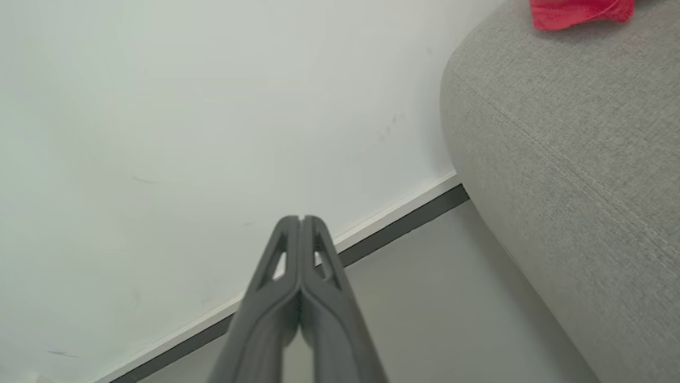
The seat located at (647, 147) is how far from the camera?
It's 0.224 meters away.
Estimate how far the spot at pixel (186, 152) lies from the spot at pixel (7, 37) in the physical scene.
0.265 meters
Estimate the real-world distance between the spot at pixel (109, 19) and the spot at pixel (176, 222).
About 0.328 meters apart.
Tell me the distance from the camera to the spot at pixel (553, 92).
It's roughly 0.292 meters from the lens.
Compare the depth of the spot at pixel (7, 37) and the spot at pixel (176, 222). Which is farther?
The spot at pixel (176, 222) is deeper.
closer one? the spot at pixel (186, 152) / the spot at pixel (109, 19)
That would be the spot at pixel (109, 19).
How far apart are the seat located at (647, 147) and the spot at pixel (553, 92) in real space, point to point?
My estimate is 0.083 meters.
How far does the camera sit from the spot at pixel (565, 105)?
Somewhere near 0.280 meters.
